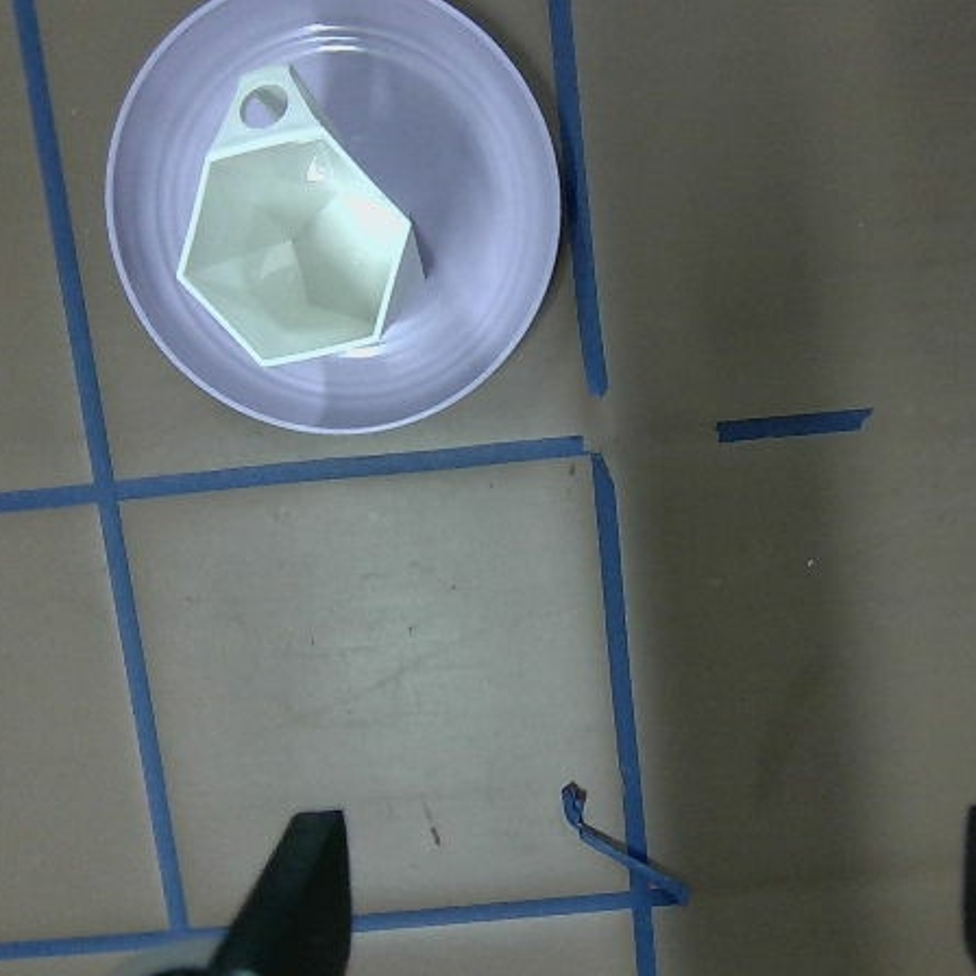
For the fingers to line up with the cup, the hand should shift 14.7 cm to the left.
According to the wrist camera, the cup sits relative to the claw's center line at 11.4 cm up.
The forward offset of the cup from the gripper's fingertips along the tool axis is 31.6 cm.
